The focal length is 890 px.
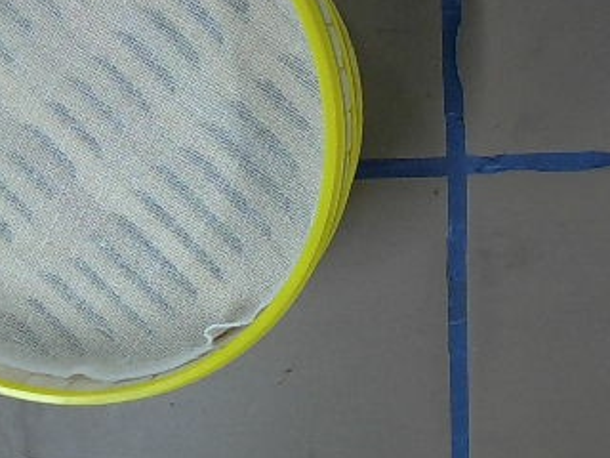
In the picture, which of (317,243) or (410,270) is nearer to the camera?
(317,243)

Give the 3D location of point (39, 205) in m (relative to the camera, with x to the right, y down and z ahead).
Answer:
(-0.112, -0.010, 0.394)

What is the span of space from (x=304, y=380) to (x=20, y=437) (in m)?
0.163

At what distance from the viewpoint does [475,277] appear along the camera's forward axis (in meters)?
0.466

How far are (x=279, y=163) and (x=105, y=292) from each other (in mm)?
96

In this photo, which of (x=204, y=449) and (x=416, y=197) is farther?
(x=204, y=449)

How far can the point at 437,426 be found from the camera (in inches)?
19.10

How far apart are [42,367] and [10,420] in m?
0.139

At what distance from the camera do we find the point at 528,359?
47.2cm

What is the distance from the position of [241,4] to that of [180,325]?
13.8 centimetres

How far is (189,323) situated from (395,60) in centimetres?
16.8

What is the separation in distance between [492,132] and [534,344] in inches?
4.62

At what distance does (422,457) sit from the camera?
19.28 inches

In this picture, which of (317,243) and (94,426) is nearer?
(317,243)

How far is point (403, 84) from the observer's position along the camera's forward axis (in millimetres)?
452

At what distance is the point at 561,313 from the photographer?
46.5cm

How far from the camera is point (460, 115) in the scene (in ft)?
1.480

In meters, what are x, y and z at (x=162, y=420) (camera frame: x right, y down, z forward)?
(-0.078, 0.107, 0.503)

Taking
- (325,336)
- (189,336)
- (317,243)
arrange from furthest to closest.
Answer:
(325,336) > (189,336) > (317,243)

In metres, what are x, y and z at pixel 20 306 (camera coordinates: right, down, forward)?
(-0.123, 0.034, 0.403)

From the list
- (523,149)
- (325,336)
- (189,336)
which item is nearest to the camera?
(189,336)

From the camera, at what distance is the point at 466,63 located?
0.446m

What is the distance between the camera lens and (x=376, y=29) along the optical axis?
1.469 feet
